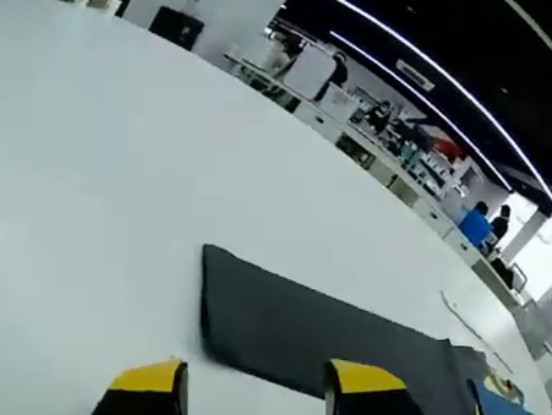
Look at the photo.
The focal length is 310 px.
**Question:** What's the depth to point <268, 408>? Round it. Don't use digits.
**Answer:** Six inches.

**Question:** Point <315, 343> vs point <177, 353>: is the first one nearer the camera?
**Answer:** No.

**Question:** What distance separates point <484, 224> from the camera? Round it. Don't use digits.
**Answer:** Eighty-eight inches.

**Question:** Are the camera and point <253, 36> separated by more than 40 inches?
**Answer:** Yes.

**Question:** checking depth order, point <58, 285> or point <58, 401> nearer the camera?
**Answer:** Point <58, 401>.

